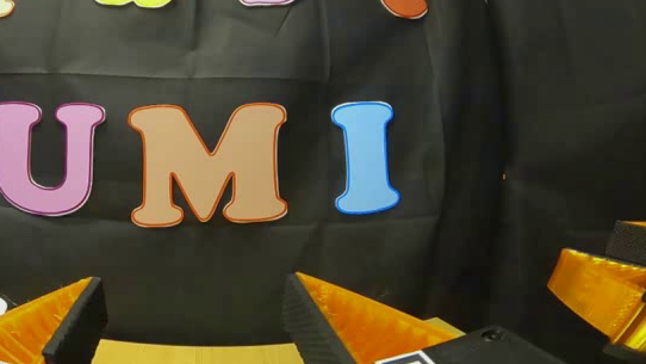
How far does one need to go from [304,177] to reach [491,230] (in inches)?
19.25

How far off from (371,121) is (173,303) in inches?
25.04

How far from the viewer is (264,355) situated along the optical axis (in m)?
0.770

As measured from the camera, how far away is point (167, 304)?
2.538 ft

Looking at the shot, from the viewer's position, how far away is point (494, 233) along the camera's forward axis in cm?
85.5

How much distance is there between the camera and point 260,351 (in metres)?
0.790

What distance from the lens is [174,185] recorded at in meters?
0.760

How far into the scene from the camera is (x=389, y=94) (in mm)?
843

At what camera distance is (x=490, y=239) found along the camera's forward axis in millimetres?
860

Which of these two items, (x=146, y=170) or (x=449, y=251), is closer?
(x=146, y=170)

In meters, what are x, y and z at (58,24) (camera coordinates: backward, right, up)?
(-0.643, -0.604, 0.405)

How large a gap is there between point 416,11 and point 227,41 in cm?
48.4

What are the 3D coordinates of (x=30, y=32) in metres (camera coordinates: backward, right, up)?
(-0.620, -0.678, 0.381)

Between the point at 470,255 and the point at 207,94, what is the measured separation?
746mm

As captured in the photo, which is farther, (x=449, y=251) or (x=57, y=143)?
(x=449, y=251)

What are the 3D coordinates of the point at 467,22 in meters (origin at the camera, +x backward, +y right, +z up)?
(-0.833, 0.397, 0.410)

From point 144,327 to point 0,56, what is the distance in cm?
82.9

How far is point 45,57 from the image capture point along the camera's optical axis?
64.1 cm

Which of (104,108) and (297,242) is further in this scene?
(297,242)

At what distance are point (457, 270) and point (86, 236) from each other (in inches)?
33.31

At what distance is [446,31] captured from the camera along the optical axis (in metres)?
0.827
